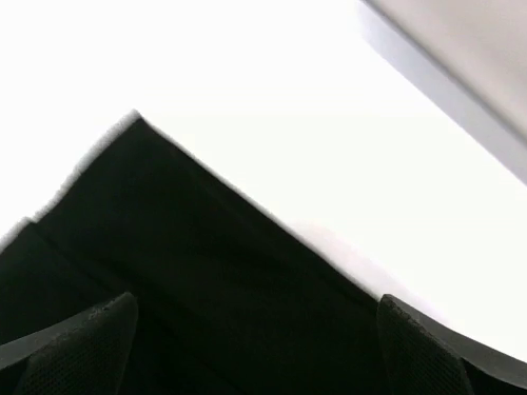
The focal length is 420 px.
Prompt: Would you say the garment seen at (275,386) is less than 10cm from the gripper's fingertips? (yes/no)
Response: yes

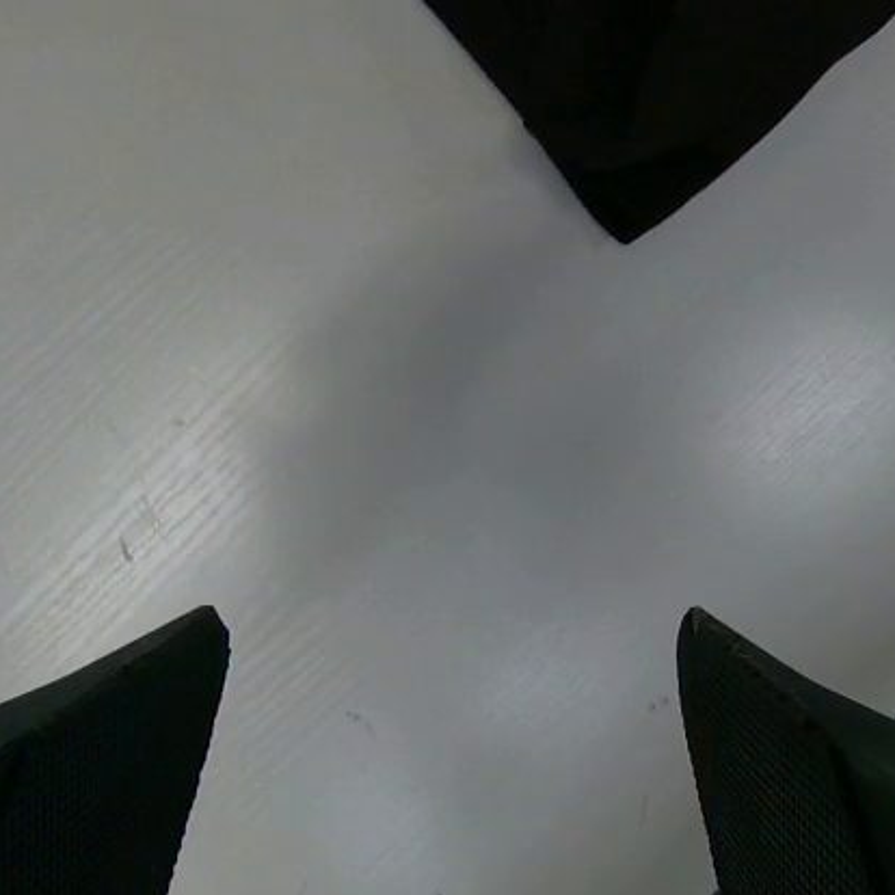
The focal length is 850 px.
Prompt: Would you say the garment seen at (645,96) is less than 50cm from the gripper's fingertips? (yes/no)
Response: yes

